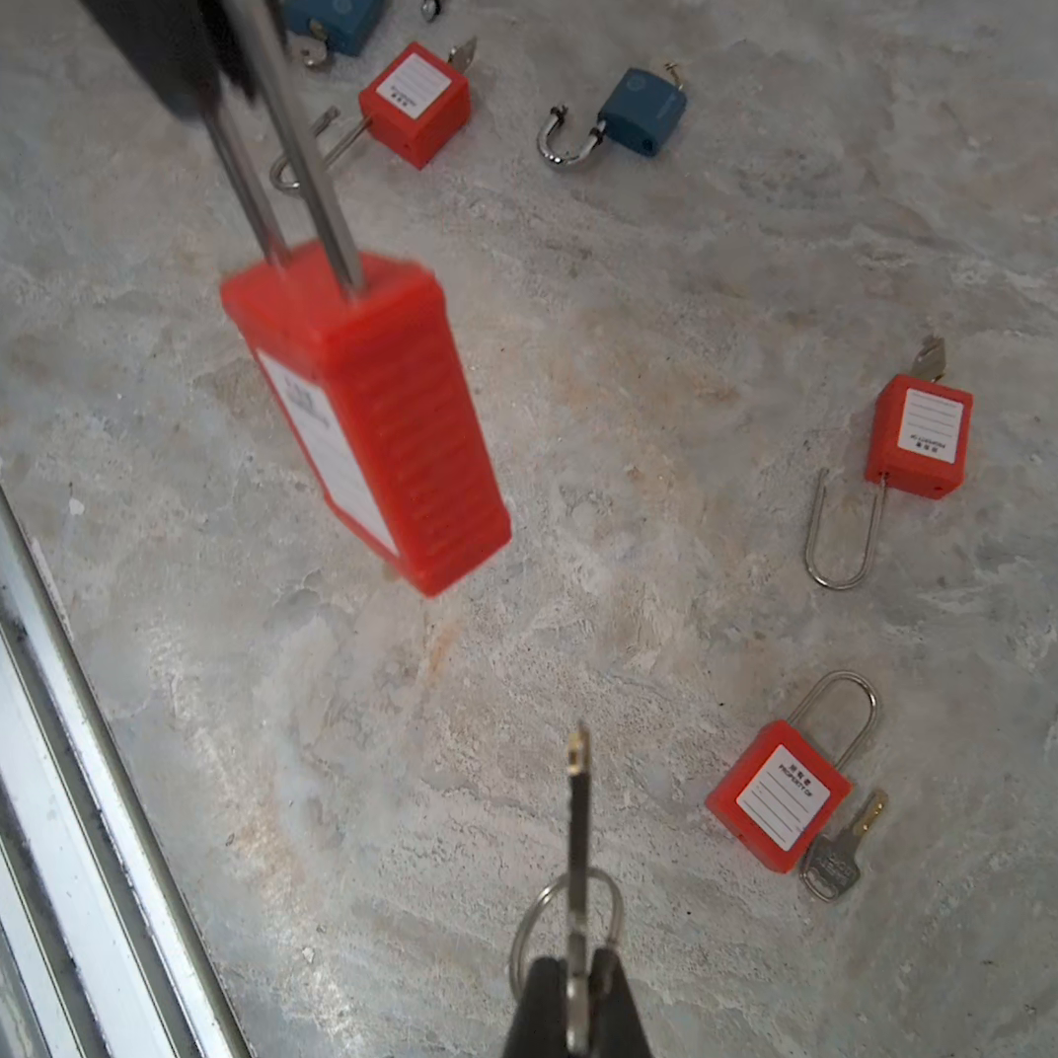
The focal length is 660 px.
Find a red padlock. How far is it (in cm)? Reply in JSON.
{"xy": [780, 794], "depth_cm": 27.3}
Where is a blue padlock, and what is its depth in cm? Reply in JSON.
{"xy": [641, 113], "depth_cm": 35.8}
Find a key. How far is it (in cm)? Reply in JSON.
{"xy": [832, 873], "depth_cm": 28.4}
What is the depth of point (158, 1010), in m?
0.263
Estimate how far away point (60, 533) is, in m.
0.306
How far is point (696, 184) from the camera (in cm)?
36.6
